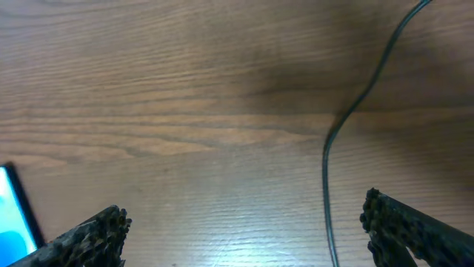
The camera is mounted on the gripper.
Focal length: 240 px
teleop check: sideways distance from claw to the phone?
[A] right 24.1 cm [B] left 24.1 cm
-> B
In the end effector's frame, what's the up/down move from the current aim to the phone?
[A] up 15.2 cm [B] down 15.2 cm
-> B
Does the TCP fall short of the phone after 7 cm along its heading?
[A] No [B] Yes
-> B
